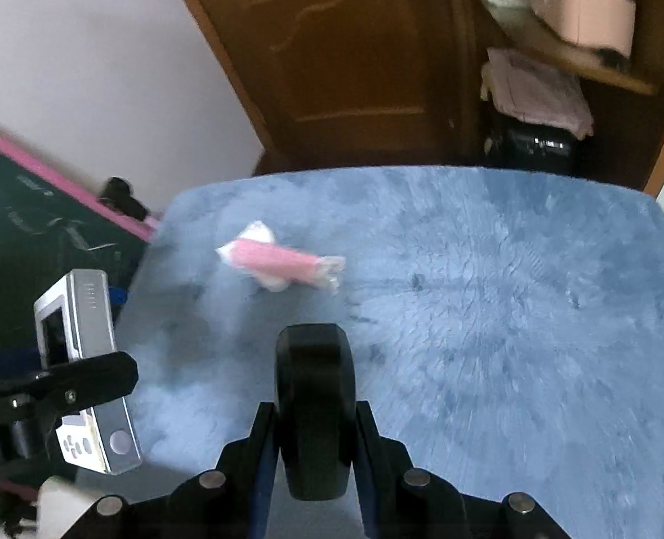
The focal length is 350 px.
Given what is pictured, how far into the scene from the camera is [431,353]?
26.2 centimetres

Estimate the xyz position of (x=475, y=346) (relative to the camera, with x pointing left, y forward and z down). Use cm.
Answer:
(-11.4, 25.5, 5.8)

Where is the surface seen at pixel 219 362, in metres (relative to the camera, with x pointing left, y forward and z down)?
(0.104, 0.304, 0.084)

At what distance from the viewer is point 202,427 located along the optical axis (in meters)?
0.27

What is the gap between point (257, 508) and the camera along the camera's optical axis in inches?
2.53

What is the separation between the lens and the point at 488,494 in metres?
0.19

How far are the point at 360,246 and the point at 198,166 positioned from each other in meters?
0.96

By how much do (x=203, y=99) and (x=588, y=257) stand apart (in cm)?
120.6

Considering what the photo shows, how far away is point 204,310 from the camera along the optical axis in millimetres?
341

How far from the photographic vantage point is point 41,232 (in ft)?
1.32

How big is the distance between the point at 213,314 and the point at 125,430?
0.21m

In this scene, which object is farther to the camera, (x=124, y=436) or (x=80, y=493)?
(x=80, y=493)

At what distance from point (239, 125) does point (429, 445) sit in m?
1.36

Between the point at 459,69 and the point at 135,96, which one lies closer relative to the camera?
the point at 135,96

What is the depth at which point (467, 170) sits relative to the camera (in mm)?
358

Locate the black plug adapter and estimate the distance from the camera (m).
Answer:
(316,409), 0.090 m

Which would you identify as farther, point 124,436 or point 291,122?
point 291,122

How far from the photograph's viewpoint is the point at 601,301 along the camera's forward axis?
0.24 metres
